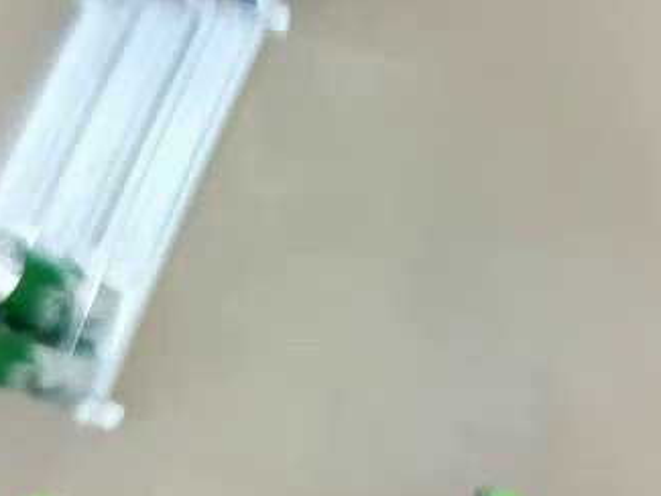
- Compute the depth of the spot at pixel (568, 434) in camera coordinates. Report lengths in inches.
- 18 in
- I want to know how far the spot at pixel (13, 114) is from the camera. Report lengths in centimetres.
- 69 cm
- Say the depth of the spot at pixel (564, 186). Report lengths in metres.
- 0.50 m
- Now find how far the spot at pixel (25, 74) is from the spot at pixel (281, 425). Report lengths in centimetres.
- 46 cm
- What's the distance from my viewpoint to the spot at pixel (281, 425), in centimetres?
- 51 cm
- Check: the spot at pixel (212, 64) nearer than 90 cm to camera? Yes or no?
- yes
